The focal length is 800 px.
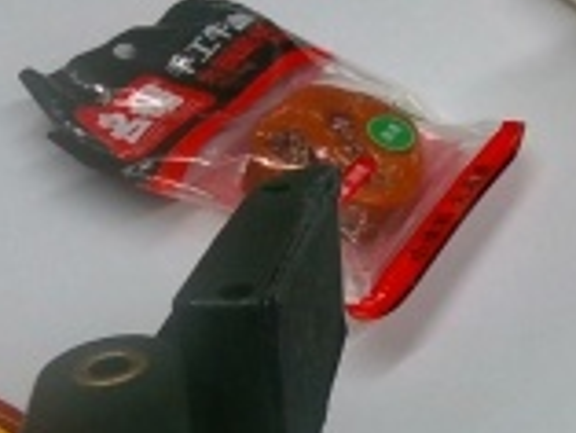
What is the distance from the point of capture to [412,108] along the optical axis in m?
0.311

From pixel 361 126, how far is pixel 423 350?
0.083 m

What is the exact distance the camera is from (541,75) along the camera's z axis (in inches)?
13.43

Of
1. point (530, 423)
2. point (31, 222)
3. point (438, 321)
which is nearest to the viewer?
point (530, 423)

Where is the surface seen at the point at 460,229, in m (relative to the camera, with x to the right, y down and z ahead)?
(0.062, 0.004, 0.280)

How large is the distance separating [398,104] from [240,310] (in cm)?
22.9

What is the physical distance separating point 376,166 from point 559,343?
0.085 metres

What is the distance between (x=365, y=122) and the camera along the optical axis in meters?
0.283

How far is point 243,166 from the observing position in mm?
270

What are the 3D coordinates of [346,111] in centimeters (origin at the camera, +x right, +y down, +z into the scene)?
(2.2, -3.7, 28.8)

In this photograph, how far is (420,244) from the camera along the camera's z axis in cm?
25.5

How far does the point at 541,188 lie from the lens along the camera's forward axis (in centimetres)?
29.5

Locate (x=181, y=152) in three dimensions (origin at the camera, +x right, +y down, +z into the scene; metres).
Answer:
(-0.033, -0.021, 0.276)

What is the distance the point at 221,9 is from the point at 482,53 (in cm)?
11.2

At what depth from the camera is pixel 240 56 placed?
0.318 m

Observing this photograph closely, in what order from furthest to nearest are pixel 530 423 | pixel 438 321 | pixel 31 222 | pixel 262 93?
pixel 262 93
pixel 31 222
pixel 438 321
pixel 530 423

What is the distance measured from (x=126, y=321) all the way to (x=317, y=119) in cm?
9.2

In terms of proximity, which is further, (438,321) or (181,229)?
(181,229)

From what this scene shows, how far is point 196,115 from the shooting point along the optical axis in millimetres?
292

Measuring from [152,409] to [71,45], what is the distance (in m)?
0.280

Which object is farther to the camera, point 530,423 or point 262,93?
point 262,93

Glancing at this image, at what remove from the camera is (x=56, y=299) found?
10.06 inches
